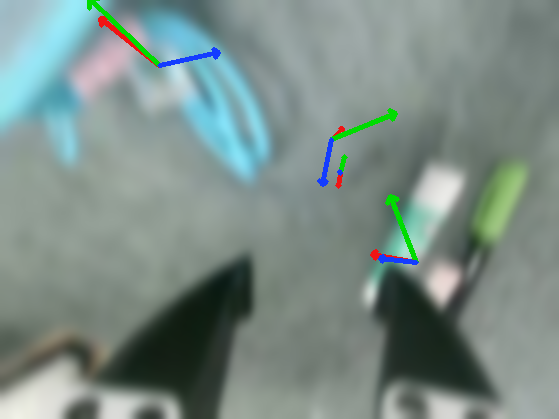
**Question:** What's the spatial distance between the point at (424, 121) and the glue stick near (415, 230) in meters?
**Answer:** About 0.06 meters

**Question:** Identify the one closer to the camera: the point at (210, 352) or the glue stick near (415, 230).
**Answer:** The point at (210, 352)

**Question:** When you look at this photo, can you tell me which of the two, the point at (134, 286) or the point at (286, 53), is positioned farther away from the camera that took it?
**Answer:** The point at (134, 286)

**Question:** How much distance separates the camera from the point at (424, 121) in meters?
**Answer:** About 0.20 meters

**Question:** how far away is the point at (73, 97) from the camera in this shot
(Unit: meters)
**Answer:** About 0.19 meters

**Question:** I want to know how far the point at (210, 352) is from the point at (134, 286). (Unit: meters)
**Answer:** About 0.14 meters

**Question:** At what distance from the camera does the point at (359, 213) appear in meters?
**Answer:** About 0.21 meters

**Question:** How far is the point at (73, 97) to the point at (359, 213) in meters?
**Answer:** About 0.15 meters

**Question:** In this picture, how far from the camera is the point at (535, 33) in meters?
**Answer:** About 0.19 meters

